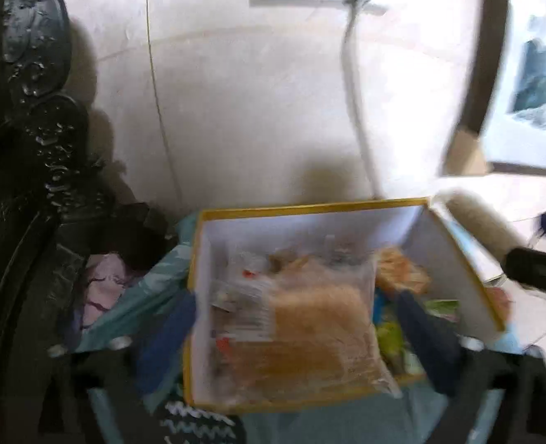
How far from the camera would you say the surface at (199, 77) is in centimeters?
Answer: 27.5 cm
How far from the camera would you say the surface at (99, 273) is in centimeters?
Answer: 36.1 cm
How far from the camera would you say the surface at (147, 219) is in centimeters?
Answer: 33.4 cm
